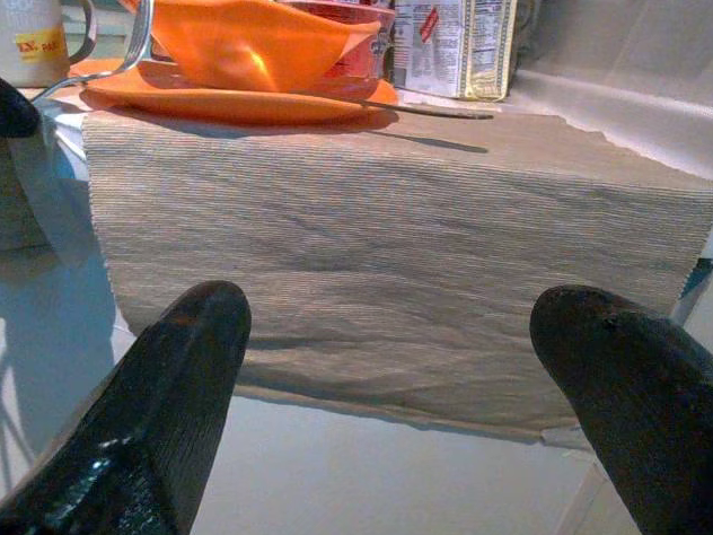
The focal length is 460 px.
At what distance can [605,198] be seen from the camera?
0.756 feet

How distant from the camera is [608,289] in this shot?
0.25m

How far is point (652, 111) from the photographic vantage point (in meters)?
0.31

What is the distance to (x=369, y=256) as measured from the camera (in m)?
0.26

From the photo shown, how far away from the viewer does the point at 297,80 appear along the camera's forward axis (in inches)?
13.04

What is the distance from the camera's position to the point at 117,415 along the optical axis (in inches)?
2.29

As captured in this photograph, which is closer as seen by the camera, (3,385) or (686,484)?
(686,484)

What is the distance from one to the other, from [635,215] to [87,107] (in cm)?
30.8

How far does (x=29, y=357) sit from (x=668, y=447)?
0.42m

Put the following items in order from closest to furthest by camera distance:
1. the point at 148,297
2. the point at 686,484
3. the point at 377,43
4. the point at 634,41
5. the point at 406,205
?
1. the point at 686,484
2. the point at 406,205
3. the point at 148,297
4. the point at 634,41
5. the point at 377,43

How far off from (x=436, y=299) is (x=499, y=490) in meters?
0.20

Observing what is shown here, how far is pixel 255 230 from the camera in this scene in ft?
0.84

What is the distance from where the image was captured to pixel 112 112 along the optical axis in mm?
257

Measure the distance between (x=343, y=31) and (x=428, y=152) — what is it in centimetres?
12.8

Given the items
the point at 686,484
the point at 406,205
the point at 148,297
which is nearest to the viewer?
the point at 686,484

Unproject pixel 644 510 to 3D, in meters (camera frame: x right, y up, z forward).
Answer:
(0.045, -0.038, 0.072)

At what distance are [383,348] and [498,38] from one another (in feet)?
1.36

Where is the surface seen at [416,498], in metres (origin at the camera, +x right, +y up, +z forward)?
(0.050, -0.192, 0.380)

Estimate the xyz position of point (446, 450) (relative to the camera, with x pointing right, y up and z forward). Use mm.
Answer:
(69, -140, 350)

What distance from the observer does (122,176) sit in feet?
0.82

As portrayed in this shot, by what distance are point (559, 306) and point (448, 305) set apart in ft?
0.59

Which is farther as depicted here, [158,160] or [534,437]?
[534,437]
